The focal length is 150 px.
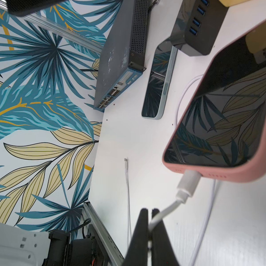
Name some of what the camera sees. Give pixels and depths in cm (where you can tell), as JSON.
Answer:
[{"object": "white charging cable", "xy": [167, 209]}, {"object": "pink phone", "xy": [232, 103], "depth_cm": 8.8}, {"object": "thin loose cable", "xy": [127, 184]}]

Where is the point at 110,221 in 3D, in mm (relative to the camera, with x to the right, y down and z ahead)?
(-52, 204, 381)

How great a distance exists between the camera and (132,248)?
6.5 centimetres

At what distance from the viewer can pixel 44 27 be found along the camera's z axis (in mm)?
730

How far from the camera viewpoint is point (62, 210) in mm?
687

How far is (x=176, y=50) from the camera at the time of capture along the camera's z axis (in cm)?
25.8

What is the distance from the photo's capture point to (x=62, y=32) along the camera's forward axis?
2.463 ft

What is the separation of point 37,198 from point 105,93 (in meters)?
0.487

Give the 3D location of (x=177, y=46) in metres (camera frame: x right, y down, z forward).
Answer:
(0.060, -0.108, 0.194)

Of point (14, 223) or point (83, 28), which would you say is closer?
point (14, 223)

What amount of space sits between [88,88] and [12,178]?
0.471 meters

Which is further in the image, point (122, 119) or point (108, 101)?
point (108, 101)

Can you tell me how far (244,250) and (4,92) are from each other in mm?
833

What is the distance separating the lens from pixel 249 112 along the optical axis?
73mm

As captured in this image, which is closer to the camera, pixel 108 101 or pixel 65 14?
pixel 108 101

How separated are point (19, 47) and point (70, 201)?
0.657 metres

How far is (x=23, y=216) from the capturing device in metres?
0.631

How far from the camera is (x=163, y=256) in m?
0.059
